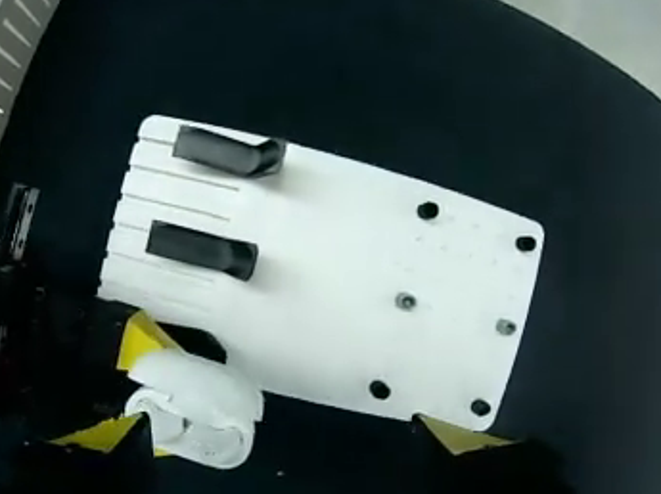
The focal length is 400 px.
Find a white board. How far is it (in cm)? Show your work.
Location: (322, 326)
Edge pixels: (286, 393), (350, 161)
Apparent size = √((350 - 286)² + (393 - 161)²) = 241 px
Actual size ≈ 15.8 cm
Depth = focal length · actual size / apparent size = 400 · 15.8 / 241 = 26.2 cm
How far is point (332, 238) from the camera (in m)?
0.254
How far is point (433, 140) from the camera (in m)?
0.261
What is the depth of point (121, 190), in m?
0.264
